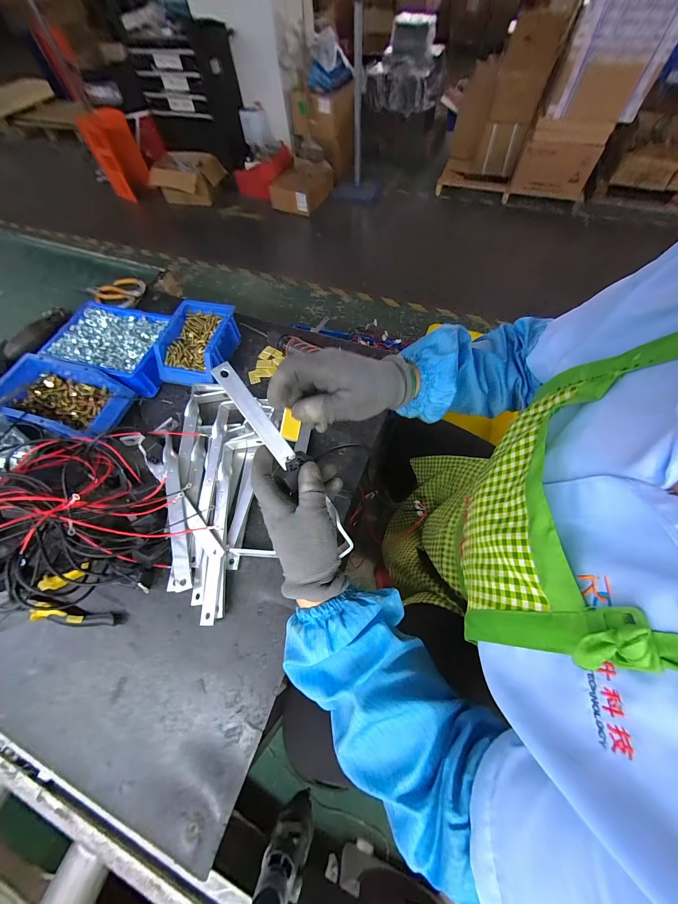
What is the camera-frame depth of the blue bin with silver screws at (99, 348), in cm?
55.7
